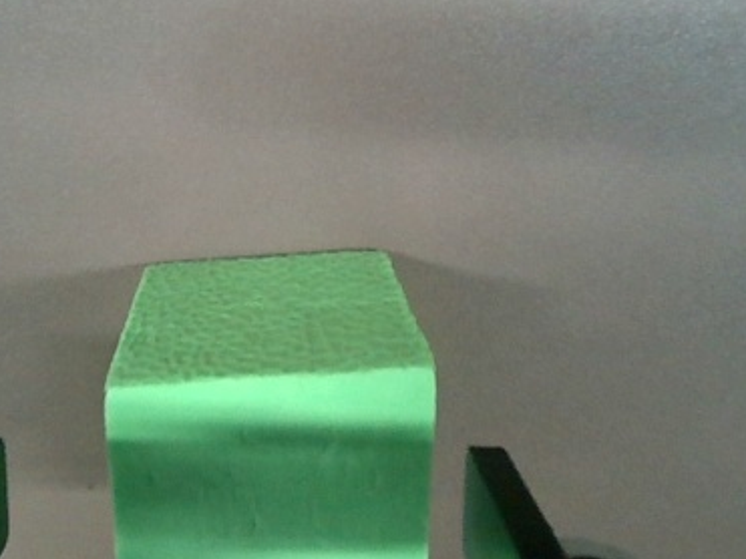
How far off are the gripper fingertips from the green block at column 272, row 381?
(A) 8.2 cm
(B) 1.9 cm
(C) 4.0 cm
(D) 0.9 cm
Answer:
(C) 4.0 cm
